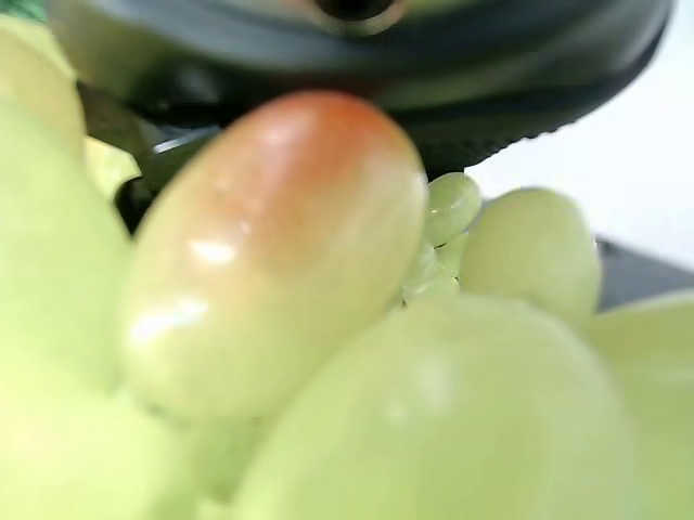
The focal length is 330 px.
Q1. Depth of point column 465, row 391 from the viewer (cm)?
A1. 5.6 cm

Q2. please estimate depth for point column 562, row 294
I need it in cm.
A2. 6.0 cm

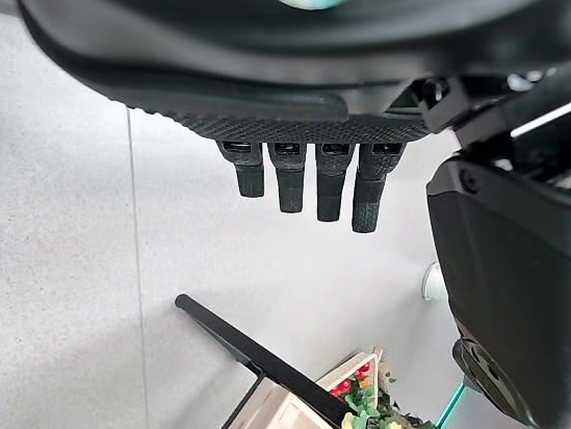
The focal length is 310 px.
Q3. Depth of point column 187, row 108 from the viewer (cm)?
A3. 6.3 cm

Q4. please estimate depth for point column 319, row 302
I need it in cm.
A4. 110.0 cm

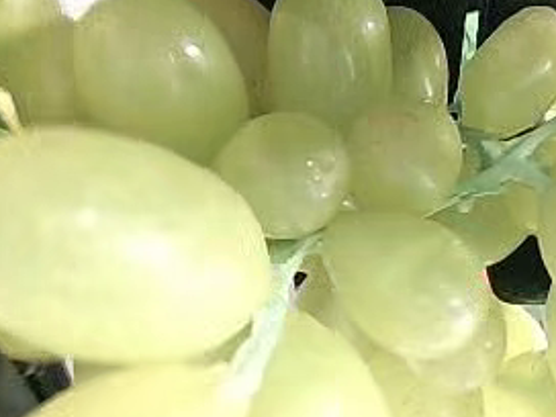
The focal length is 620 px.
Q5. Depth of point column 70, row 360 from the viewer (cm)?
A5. 7.3 cm

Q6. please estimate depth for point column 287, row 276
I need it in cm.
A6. 8.2 cm

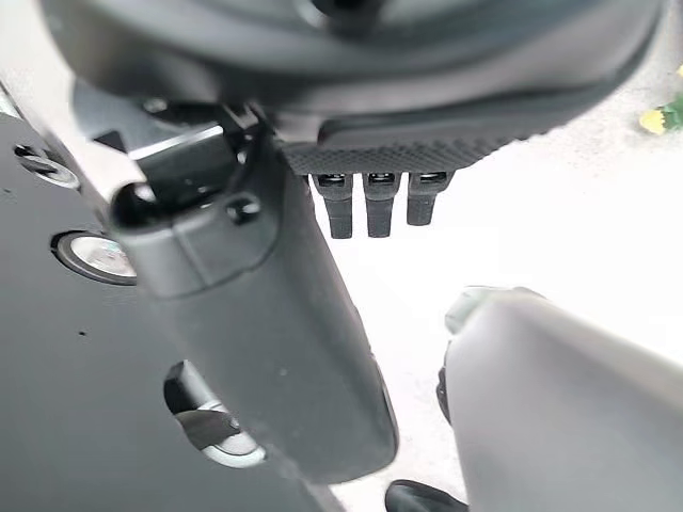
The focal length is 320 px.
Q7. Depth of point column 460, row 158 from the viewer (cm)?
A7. 7.5 cm

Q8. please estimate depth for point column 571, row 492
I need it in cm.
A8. 12.6 cm

